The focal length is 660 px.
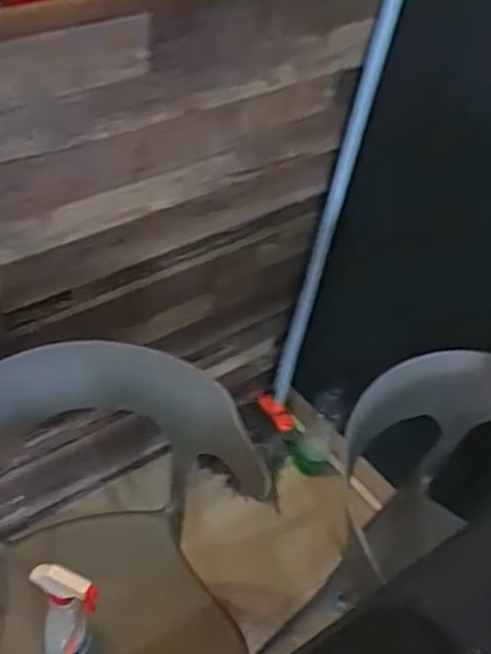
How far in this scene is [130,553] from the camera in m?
1.034

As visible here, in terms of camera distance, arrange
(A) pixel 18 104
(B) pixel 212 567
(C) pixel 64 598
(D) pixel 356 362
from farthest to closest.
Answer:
(D) pixel 356 362 > (B) pixel 212 567 > (A) pixel 18 104 > (C) pixel 64 598

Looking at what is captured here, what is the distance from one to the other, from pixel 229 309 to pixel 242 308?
0.047 metres

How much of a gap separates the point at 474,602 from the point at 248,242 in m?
0.870

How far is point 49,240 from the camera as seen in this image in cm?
106.9

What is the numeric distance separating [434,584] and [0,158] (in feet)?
2.539

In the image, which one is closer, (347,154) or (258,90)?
(258,90)

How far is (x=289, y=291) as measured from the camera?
5.255 feet

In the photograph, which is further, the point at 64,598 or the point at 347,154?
the point at 347,154

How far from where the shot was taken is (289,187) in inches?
54.43

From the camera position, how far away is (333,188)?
1444 millimetres

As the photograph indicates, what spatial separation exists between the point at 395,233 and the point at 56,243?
30.37 inches

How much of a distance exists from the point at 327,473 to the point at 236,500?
0.812 feet

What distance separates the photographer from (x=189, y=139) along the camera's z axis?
1135 mm

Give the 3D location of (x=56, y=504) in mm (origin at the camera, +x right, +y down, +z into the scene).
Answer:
(-466, 436, 1541)

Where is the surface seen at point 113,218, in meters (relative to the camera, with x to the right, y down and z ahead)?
(-0.223, -0.177, 1.129)

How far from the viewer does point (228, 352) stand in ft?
5.370

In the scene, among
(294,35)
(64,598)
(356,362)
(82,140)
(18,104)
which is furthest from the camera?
(356,362)

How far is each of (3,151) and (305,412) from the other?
3.603 feet

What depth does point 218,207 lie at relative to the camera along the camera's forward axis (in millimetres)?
1293

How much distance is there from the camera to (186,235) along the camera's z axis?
1.277 metres

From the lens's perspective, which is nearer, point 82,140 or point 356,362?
point 82,140

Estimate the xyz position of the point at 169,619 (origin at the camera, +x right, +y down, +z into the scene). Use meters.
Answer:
(-0.117, 0.459, 0.969)
